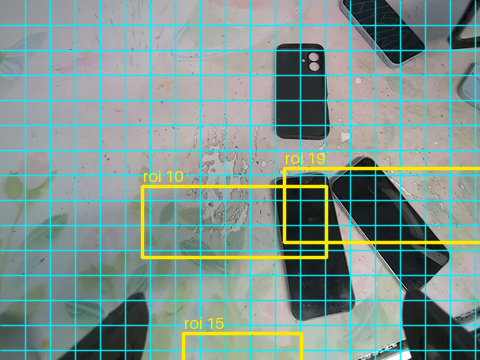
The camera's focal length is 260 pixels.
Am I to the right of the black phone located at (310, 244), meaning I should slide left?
No.

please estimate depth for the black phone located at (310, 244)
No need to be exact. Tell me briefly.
Depth: 302 mm.

